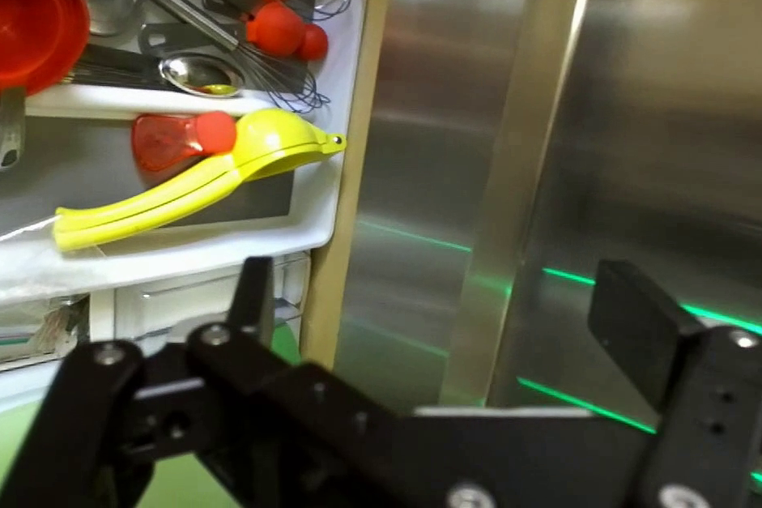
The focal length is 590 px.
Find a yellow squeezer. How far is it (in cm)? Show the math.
Position in the image: (279, 144)
Edges: (53, 232), (313, 125)
Size in the image = √((313 - 53)² + (232 - 125)²) = 281 px
True size ≈ 20.7 cm
Depth = focal length · true size / size in the image = 590 · 20.7 / 281 = 43.5 cm
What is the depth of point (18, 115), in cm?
34.1
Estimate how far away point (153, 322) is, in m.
0.462
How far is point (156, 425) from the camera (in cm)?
11.3
